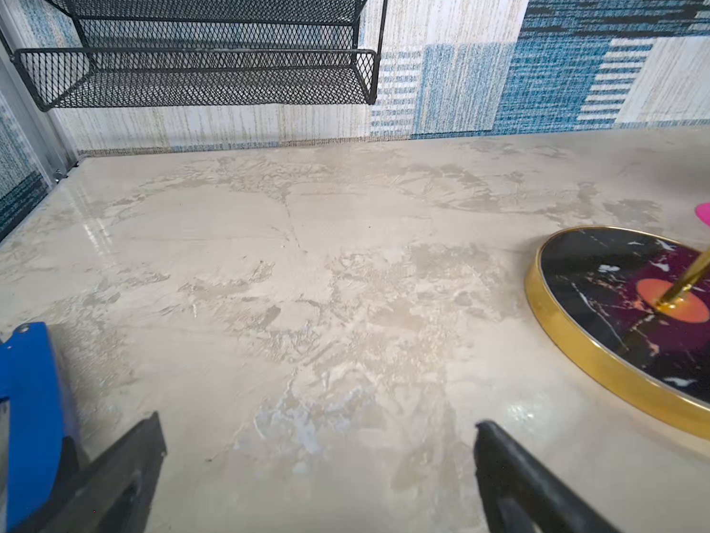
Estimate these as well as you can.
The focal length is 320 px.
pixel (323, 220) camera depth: 30.7 cm
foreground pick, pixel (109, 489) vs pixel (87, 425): pixel (109, 489)
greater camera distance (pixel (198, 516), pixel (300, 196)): pixel (300, 196)
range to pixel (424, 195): 35.4 cm
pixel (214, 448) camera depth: 15.9 cm
